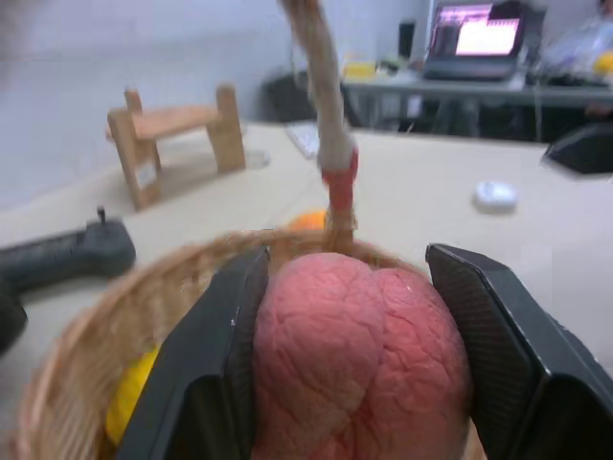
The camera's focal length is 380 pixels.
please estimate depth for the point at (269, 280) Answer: 8.9 cm
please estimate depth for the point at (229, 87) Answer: 60.9 cm
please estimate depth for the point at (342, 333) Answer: 6.8 cm
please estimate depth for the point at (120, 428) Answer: 19.5 cm
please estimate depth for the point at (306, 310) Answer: 7.1 cm
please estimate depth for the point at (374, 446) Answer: 7.0 cm
